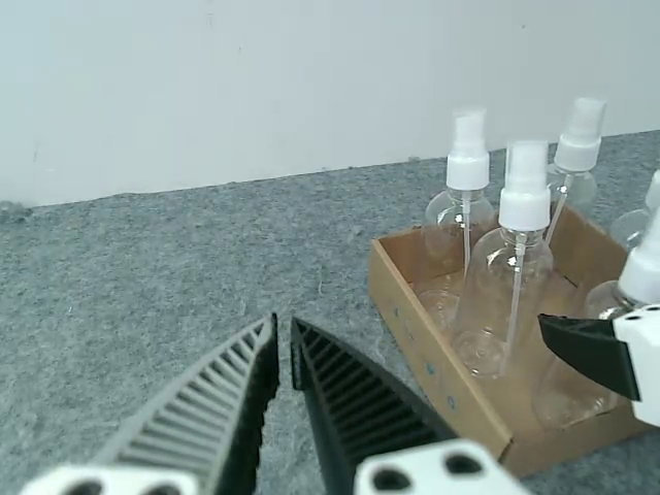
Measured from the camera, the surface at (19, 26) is 360 millimetres away.
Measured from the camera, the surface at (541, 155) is 217 millimetres away.
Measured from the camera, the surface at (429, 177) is 423 millimetres away.
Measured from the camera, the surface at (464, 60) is 434 millimetres away.
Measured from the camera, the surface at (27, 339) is 279 millimetres away.
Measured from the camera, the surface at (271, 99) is 422 millimetres away.
